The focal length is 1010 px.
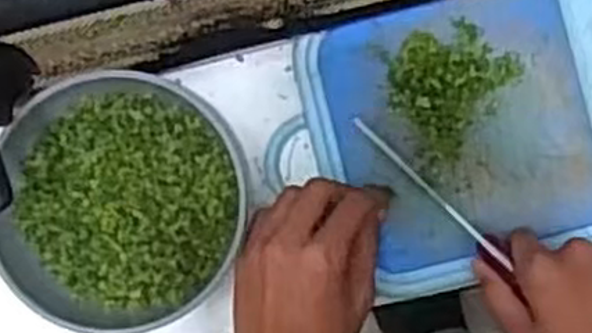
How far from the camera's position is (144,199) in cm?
65.1

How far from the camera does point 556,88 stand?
25.46 inches

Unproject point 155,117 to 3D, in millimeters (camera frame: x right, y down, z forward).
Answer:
(-89, -31, 655)

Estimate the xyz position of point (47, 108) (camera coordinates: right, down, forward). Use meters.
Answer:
(-0.155, -0.036, 0.654)

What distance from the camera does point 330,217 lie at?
0.602 m

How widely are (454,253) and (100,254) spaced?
0.743 ft

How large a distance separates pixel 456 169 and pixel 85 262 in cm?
24.6

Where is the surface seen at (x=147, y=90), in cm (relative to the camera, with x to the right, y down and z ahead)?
(-9.4, -4.8, 65.8)

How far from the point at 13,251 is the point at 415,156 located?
10.21 inches

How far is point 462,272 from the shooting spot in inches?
25.78

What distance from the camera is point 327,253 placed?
57.4cm

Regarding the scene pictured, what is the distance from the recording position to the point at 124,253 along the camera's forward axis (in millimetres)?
652

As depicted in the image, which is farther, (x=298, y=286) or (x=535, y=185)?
(x=535, y=185)

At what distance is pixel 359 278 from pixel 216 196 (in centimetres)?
11.0

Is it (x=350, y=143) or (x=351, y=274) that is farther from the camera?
(x=350, y=143)

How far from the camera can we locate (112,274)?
656 mm

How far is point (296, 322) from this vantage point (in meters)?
0.579

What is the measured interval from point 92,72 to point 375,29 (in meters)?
0.184

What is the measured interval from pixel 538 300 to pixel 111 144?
0.930 ft

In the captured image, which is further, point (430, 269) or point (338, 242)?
point (430, 269)

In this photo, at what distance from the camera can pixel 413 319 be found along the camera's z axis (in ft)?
4.802
